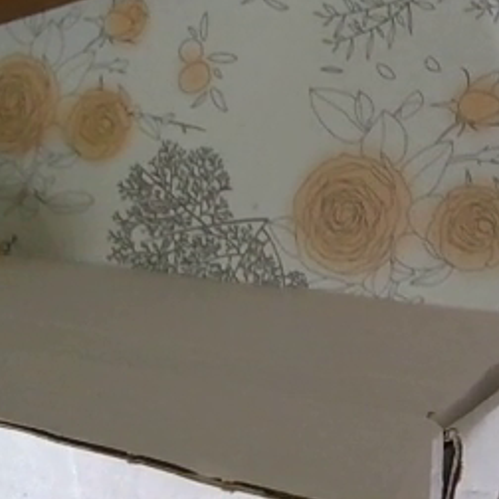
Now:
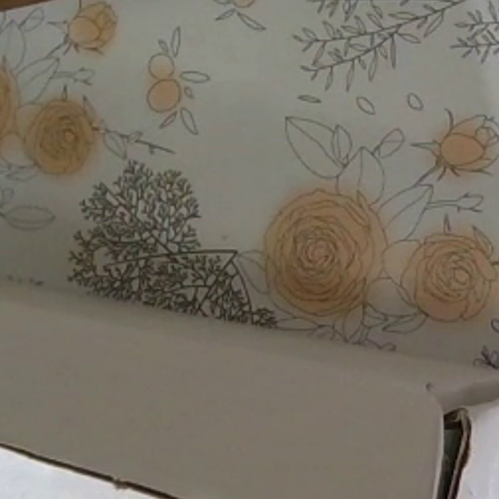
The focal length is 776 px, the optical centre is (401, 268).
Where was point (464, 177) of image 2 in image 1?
[483, 131]
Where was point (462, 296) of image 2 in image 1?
[486, 245]
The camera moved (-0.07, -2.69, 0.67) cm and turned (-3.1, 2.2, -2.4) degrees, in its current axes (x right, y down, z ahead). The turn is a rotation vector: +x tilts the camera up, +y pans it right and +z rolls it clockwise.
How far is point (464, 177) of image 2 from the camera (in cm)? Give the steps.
Match in image 1: (483, 131)
Lens distortion: small
With the camera's turn undone = (483, 131) rotated by (3.1, -2.2, 2.4) degrees = (460, 91)
Disparity in y = 91 - 177 = -86 px
Pixels from centre = 91 - 268 = -177 px
Depth = (focal length × move down - pixels from centre × move ahead) / disparity = (776 × (-2.69) - (-177) × 0.67) / (-86) = (-2087.44 - (-118.59)) / (-86) = -1968.85 / (-86) = 22.9 cm
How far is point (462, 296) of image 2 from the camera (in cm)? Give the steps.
Match in image 1: (486, 245)
Lens distortion: small
With the camera's turn undone = (486, 245) rotated by (3.1, -2.2, 2.4) degrees = (458, 206)
Disparity in y = 206 - 296 = -90 px
Pixels from centre = 206 - 268 = -62 px
Depth = (focal length × move down - pixels from centre × move ahead) / disparity = (776 × (-2.69) - (-62) × 0.67) / (-90) = (-2087.44 - (-41.54)) / (-90) = -2045.9 / (-90) = 22.7 cm
